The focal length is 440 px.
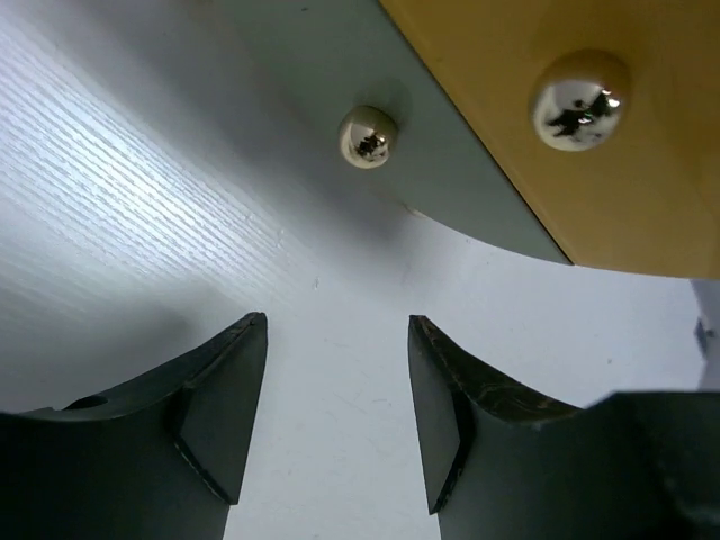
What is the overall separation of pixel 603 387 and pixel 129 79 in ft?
1.707

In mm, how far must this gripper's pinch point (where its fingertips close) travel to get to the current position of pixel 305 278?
82

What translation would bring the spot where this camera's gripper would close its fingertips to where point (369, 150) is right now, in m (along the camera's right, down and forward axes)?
(0.012, -0.062, 0.010)

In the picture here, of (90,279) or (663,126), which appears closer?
(663,126)

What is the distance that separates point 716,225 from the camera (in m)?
0.138

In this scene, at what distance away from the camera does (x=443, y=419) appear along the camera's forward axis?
0.285 feet

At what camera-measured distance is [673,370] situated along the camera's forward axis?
25.18 inches

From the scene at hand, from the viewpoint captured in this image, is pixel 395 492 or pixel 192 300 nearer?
pixel 192 300

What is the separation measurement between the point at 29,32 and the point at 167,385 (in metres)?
0.143

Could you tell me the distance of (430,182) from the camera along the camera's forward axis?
0.188m

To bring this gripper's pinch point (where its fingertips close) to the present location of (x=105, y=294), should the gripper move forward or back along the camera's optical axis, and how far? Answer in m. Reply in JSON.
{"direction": "forward", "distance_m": 0.022}

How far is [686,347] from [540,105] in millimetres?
756

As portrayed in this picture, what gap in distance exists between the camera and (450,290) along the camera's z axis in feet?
0.987

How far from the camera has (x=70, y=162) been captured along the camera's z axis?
0.160 metres

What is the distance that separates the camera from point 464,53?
0.117 meters

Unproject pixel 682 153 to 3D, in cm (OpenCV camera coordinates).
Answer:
(9.0, -3.3, 11.9)

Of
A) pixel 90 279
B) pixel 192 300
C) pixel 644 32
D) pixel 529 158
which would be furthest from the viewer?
pixel 192 300

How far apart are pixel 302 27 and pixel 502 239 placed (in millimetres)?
125

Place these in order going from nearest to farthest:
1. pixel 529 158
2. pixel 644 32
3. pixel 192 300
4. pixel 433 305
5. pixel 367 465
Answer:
1. pixel 644 32
2. pixel 529 158
3. pixel 192 300
4. pixel 367 465
5. pixel 433 305

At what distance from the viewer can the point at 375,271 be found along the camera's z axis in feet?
0.842

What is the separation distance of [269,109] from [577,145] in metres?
0.143

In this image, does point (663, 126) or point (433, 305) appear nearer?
point (663, 126)

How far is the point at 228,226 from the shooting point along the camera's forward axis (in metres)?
0.200

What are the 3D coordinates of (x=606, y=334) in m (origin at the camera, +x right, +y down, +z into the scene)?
(0.276, 0.065, 0.473)

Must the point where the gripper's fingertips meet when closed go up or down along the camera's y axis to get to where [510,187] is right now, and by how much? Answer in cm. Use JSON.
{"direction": "up", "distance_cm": 4.9}

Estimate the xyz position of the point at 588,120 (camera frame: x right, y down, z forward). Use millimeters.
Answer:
(55, -35, 101)

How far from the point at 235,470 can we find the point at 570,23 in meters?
0.136
